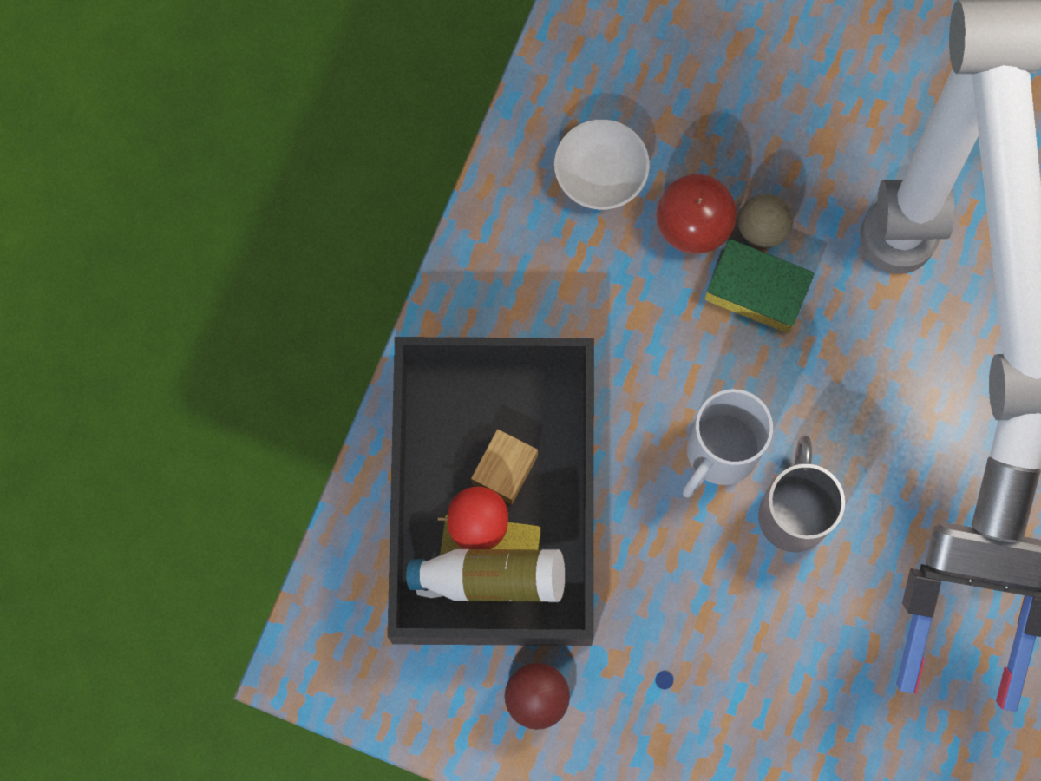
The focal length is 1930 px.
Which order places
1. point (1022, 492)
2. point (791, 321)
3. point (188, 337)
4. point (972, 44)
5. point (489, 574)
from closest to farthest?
point (972, 44) < point (1022, 492) < point (489, 574) < point (791, 321) < point (188, 337)

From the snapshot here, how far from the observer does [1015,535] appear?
1.742m

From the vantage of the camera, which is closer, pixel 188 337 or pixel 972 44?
pixel 972 44

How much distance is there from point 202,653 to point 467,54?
1.000 meters

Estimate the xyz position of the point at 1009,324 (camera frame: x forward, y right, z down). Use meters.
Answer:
(1.694, 0.428, -0.058)

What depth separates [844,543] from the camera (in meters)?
1.965

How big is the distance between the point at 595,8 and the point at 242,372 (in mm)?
1017

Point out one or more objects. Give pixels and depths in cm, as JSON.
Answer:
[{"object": "sponge", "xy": [759, 285], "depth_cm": 199.0}, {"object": "coin", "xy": [664, 679], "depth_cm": 193.4}]

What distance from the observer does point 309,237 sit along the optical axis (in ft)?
9.649

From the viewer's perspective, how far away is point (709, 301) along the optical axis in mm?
2020

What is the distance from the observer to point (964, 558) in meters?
1.751

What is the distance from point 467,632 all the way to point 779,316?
17.99 inches

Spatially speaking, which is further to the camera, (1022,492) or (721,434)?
(721,434)

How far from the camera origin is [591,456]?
1.910m

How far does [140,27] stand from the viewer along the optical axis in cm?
301.9

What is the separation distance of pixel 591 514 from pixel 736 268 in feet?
1.005

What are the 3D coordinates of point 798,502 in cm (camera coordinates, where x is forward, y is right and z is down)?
(197.1, 28.3, 11.5)

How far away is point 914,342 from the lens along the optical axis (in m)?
2.012
